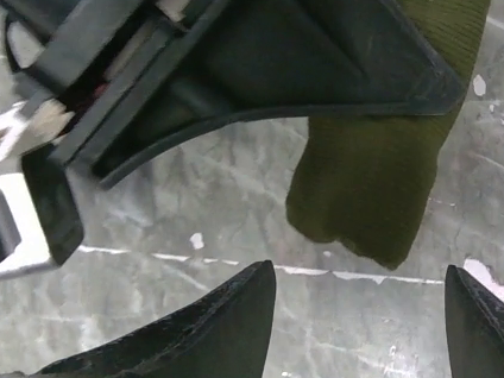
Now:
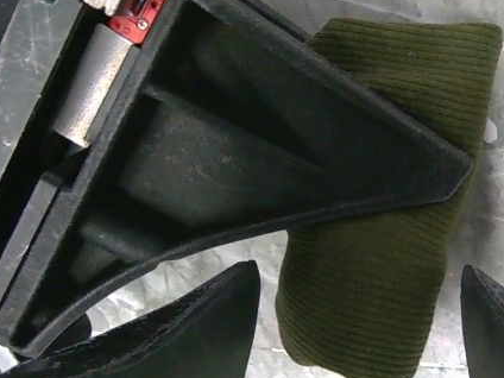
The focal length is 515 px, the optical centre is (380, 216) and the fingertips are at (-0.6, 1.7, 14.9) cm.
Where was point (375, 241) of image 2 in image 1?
[387, 139]
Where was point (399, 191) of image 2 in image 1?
[413, 101]
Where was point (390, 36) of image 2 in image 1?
out of view
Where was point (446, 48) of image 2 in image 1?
out of view
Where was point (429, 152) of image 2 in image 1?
[439, 73]
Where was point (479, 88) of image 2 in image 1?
[476, 34]
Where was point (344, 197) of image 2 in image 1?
[372, 98]
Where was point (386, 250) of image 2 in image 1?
[394, 147]
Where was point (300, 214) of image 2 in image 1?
[337, 105]
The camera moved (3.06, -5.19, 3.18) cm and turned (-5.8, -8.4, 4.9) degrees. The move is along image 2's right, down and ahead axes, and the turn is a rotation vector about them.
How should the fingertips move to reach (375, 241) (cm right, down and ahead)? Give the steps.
Same point in image 1: (387, 139)
Lens distortion: small
Corrected for the turn = (387, 139) rotated by (5.8, 8.4, -4.9) degrees = (455, 80)
Parallax in y = 80 - 241 = -161 px
Pixels from centre = 80 - 216 = -136 px
Depth = (focal length * move down - pixels from centre * move ahead) / parallax = (515 * (-5.19) - (-136) * 3.18) / (-161) = (-2672.85 - (-432.48)) / (-161) = -2240.37 / (-161) = 13.9 cm
Right of the camera = (x - centre x) * depth / focal length = (375 - 380) * 13.9 / 515 = -0.1 cm
Down from the camera = (y - centre y) * depth / focal length = (241 - 216) * 13.9 / 515 = 0.7 cm
Offset = (right, down, depth) - fingertips = (-0.1, 0.7, 13.9) - (-0.6, 1.7, 14.9) = (0.5, -1.0, -1.0) cm
Between the fingers? maybe
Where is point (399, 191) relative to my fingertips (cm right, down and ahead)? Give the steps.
Same point in image 1: (413, 101)
Lens distortion: small
Corrected for the turn = (413, 101) rotated by (5.8, 8.4, -4.9) degrees = (479, 36)
Parallax in y = 36 - 191 = -155 px
Pixels from centre = 36 - 216 = -180 px
Depth = (focal length * move down - pixels from centre * move ahead) / parallax = (515 * (-5.19) - (-180) * 3.18) / (-155) = (-2672.85 - (-572.4)) / (-155) = -2100.45 / (-155) = 13.6 cm
Right of the camera = (x - centre x) * depth / focal length = (399 - 380) * 13.6 / 515 = 0.5 cm
Down from the camera = (y - centre y) * depth / focal length = (191 - 216) * 13.6 / 515 = -0.7 cm
Offset = (right, down, depth) - fingertips = (0.5, -0.7, 13.6) - (-0.6, 1.7, 14.9) = (1.1, -2.4, -1.3) cm
Between the fingers? no
